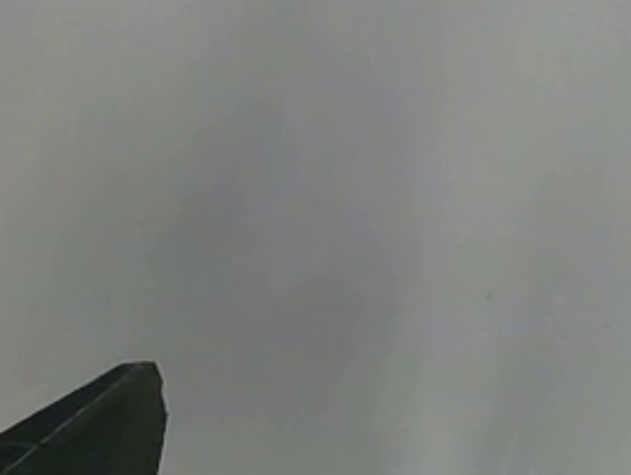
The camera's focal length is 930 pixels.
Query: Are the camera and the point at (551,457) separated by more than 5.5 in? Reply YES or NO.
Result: YES
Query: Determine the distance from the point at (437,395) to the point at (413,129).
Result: The straight-line distance between the point at (437,395) and the point at (413,129) is 2.7 in.
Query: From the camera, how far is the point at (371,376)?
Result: The estimated depth of the point at (371,376) from the camera is 8.9 in.
